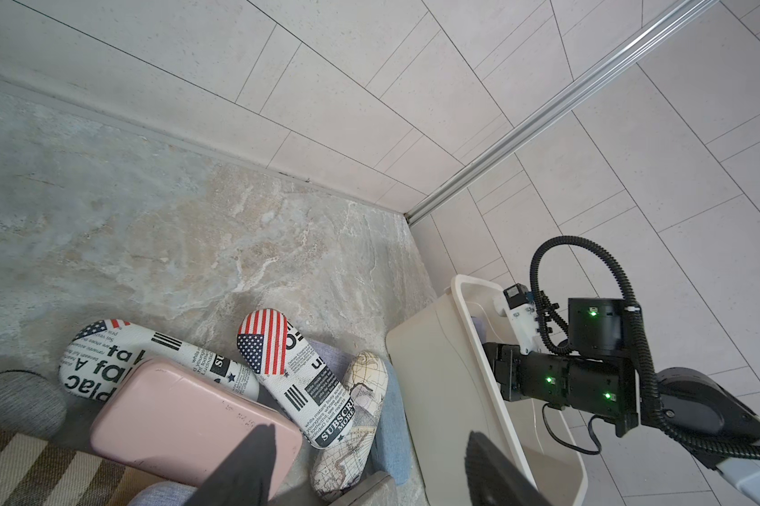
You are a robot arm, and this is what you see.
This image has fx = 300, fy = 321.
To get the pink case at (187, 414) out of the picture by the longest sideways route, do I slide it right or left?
Right.

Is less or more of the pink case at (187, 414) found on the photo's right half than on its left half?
Less.

